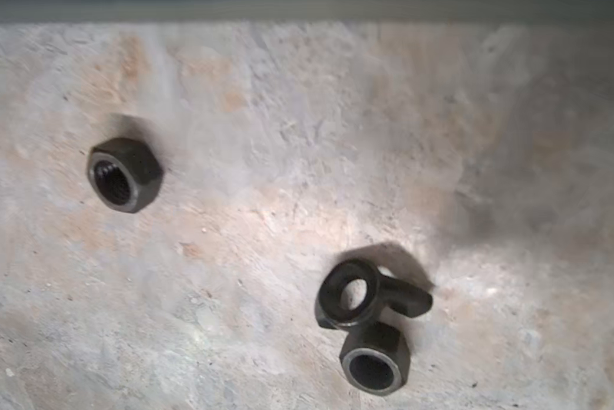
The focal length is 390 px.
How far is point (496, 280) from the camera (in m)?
0.113
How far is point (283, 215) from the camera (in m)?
0.127
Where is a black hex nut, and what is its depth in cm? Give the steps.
Position in the image: (123, 175)
Edge pixels: (96, 193), (153, 153)
Size in the image = √((153 − 96)² + (193 − 153)²) = 70 px
Real size ≈ 2.3 cm
Depth = focal length × real size ÷ size in the image = 390 × 2.3 ÷ 70 = 12.8 cm
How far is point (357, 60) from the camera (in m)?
0.098
